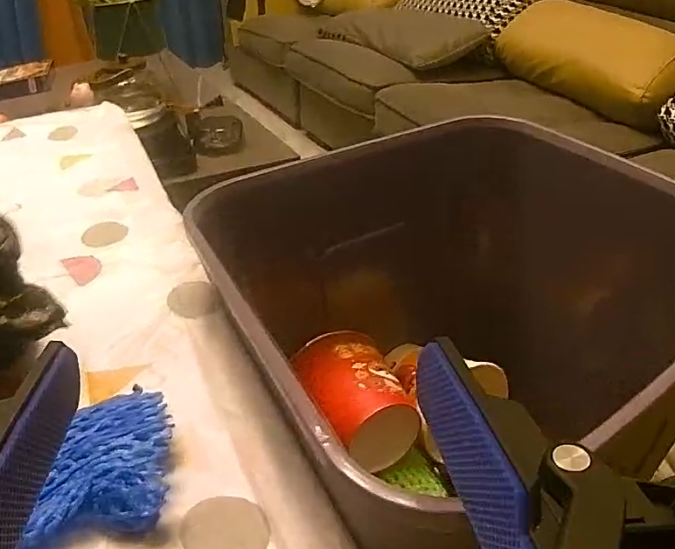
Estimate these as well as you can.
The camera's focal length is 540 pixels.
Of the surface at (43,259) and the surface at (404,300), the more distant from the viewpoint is the surface at (404,300).
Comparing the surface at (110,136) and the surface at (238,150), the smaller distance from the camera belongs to the surface at (110,136).
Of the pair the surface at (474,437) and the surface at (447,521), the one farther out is the surface at (447,521).
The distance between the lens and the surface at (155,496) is 16.8 cm.
